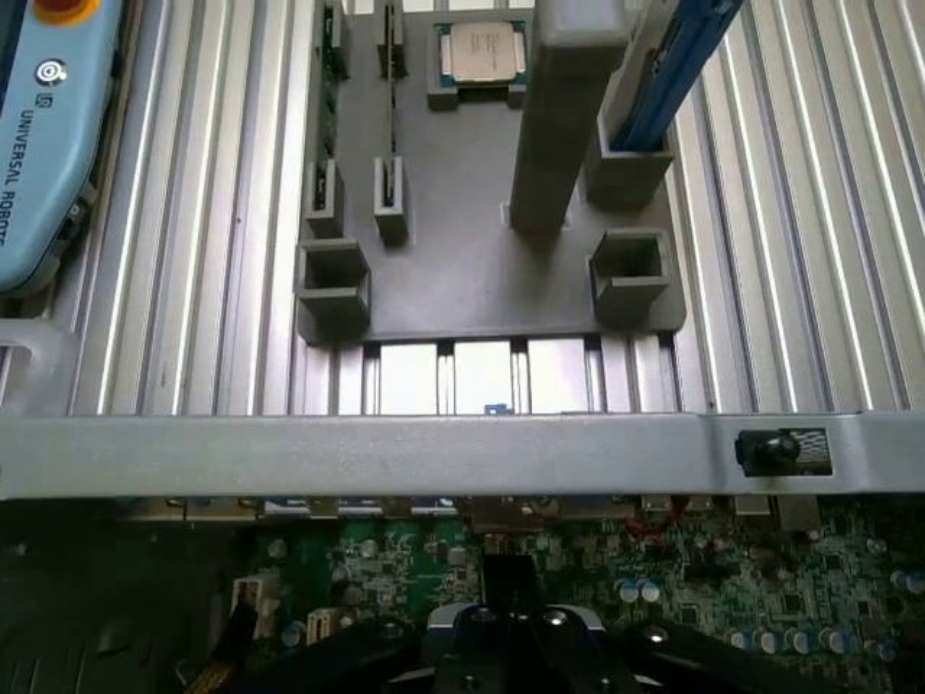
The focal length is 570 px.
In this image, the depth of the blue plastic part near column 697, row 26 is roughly 216 millimeters.
